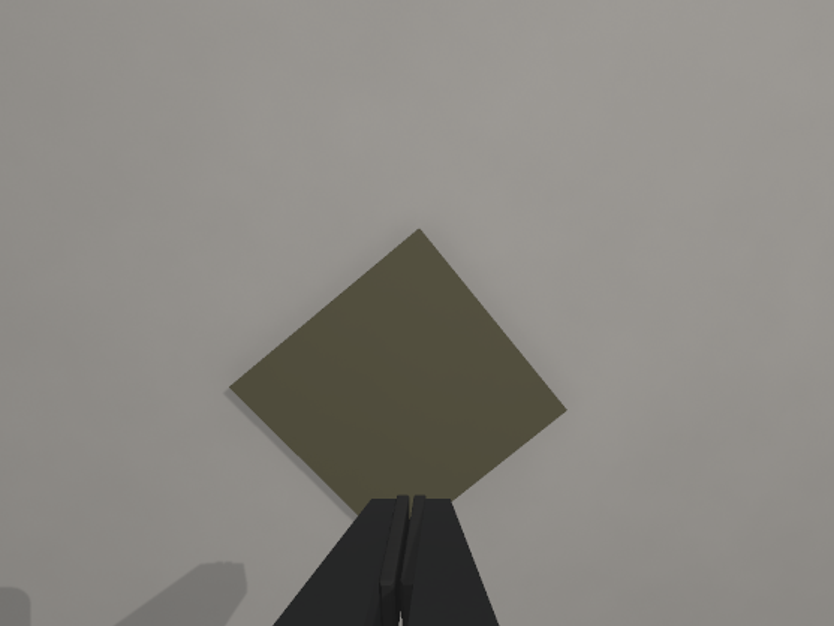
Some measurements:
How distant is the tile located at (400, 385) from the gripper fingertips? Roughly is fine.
approximately 9 cm
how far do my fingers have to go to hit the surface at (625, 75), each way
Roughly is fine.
right: 7 cm, up: 10 cm, forward: 11 cm
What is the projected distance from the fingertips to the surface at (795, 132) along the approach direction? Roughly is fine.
approximately 11 cm
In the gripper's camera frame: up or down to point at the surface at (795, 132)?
up
